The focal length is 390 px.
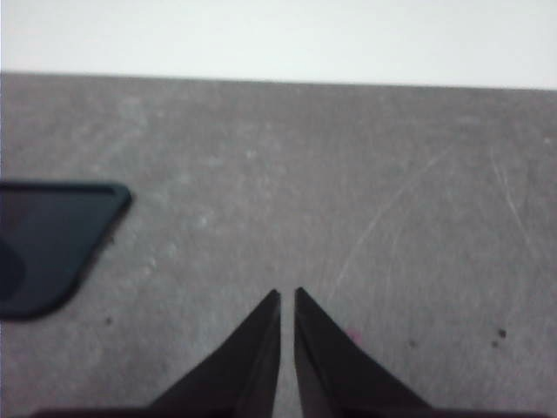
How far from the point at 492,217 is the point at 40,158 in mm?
479

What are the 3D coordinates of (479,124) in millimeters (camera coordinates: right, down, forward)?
(278, -119, 565)

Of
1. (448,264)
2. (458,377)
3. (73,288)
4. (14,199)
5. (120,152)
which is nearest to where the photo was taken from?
(458,377)

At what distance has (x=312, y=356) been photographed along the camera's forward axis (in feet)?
0.279

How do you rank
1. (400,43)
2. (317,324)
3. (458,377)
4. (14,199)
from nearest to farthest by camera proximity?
(317,324), (458,377), (14,199), (400,43)

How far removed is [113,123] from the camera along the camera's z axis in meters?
0.526

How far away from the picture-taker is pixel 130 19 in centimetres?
65.4

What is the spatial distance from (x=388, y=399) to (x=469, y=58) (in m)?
0.724

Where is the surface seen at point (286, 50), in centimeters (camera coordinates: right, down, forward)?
(0.2, -26.9, 67.2)

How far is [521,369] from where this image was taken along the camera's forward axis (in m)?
0.242

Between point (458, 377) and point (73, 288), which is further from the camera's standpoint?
point (73, 288)

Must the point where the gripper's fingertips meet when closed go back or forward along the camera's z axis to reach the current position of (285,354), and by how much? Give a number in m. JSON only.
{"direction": "forward", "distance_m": 0.122}

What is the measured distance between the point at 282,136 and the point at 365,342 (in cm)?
31.9

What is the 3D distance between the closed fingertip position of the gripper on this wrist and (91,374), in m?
0.170

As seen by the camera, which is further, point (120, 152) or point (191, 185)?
point (120, 152)

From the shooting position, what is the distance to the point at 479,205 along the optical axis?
392 mm

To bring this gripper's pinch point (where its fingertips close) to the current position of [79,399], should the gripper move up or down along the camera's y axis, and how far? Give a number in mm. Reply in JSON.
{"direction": "down", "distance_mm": 76}

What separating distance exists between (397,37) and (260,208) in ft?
1.461

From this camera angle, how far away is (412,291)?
0.293m

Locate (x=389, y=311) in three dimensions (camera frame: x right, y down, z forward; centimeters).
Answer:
(7.3, 7.3, 27.7)

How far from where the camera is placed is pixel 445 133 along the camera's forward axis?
534mm

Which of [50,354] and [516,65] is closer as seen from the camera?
[50,354]

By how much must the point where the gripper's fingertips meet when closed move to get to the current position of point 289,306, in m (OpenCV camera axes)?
(0.002, 0.040, 0.155)

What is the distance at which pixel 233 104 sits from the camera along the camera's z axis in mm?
603

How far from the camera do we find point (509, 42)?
0.648m

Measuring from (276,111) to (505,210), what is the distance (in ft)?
1.096

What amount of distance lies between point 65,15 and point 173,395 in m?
0.765
